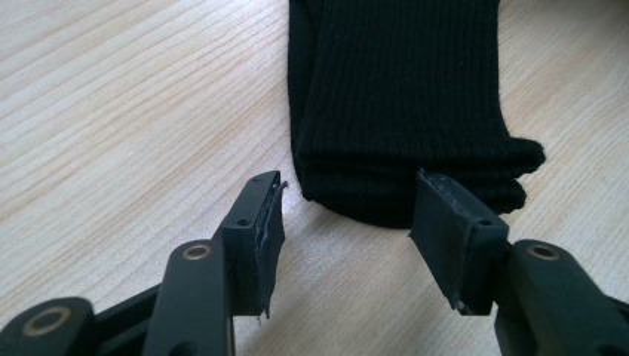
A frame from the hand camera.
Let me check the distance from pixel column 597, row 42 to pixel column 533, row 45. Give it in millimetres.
~33 millimetres.
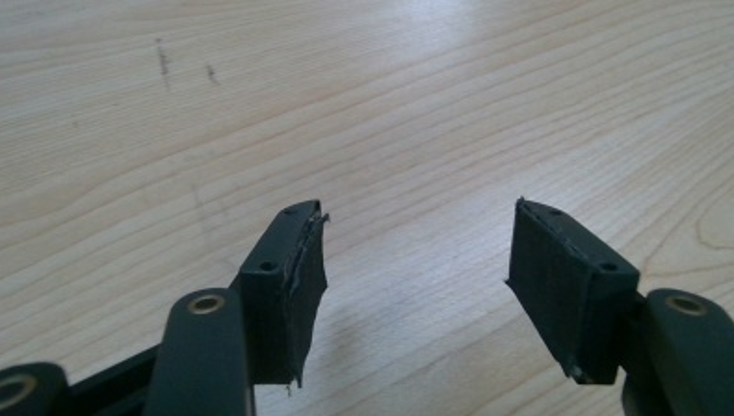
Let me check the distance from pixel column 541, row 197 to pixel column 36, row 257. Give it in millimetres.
~192 millimetres.
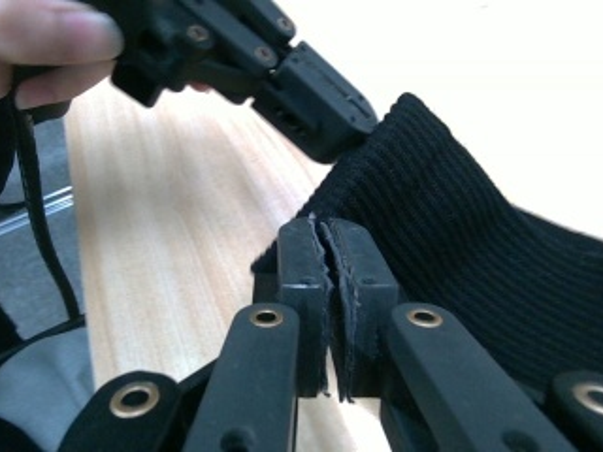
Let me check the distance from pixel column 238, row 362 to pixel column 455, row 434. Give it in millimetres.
~30 millimetres.
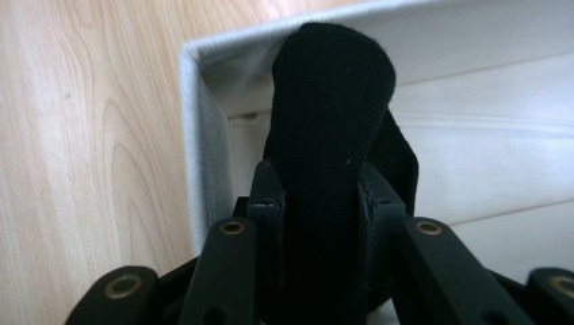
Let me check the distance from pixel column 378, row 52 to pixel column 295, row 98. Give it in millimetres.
~27 millimetres.
